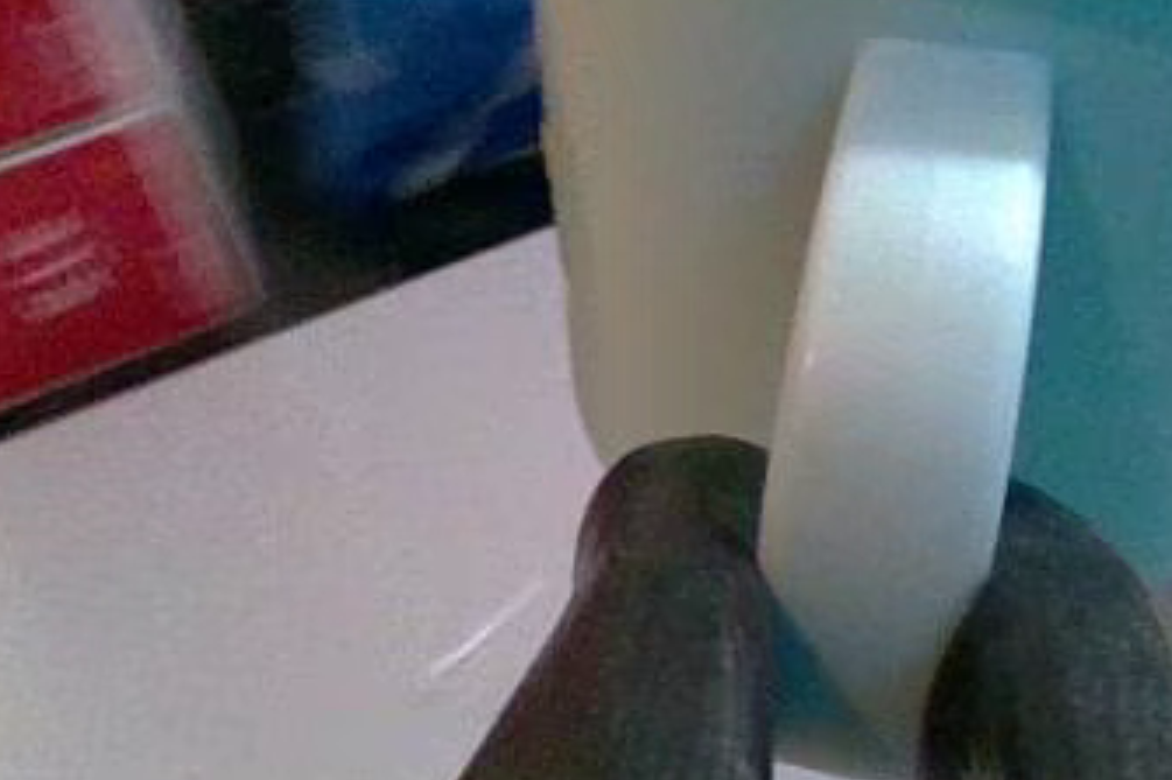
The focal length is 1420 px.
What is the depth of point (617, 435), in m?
0.134
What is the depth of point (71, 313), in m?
0.618
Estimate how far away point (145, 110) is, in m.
0.605
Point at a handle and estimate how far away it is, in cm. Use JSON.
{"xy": [914, 302], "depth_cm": 7.6}
